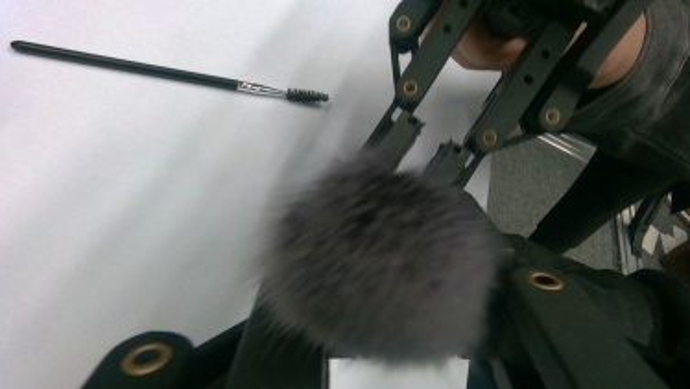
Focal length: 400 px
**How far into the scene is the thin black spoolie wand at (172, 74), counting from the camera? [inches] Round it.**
Its depth is about 9 inches.

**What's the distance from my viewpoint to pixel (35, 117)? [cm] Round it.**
Pixel (35, 117) sits about 20 centimetres away.

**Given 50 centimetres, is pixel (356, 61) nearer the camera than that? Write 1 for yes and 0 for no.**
1

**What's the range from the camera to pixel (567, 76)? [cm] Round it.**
14 centimetres from the camera.

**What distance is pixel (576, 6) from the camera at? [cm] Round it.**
Maybe 13 centimetres.

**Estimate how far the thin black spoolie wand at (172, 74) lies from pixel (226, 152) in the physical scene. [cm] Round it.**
About 6 centimetres, straight-line.

